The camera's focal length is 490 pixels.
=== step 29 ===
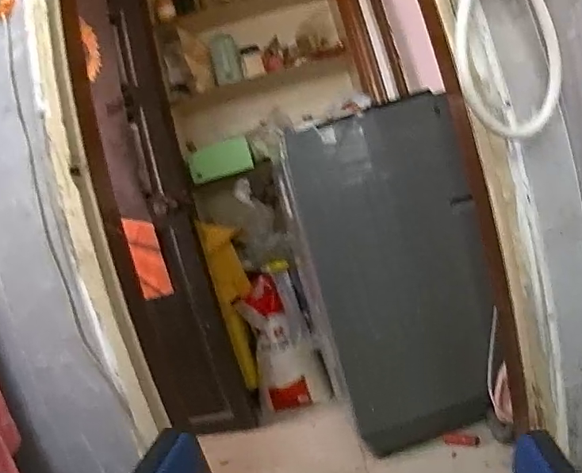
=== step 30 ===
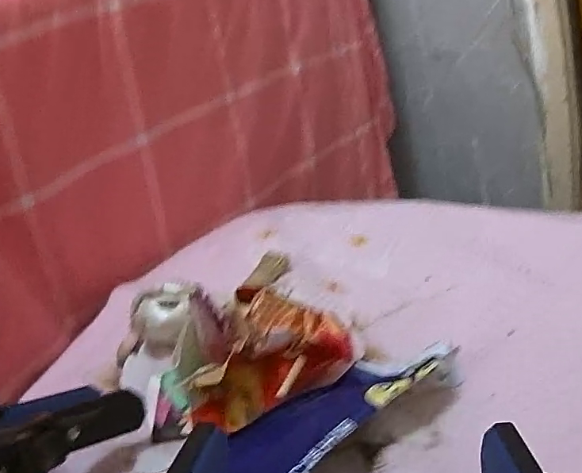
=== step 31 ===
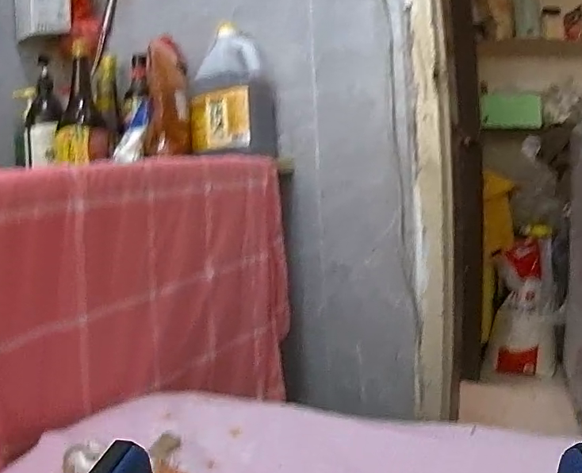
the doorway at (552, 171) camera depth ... 1498mm
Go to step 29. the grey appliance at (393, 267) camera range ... 1121mm
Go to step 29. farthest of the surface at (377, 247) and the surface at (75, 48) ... The surface at (377, 247)
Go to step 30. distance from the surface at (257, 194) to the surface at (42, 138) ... 231mm
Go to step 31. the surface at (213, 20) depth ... 852mm
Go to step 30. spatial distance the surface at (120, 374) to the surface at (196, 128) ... 222mm
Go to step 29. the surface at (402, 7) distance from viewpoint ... 1515mm
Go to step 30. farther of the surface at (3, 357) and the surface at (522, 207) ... The surface at (522, 207)
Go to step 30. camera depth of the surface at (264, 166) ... 477mm
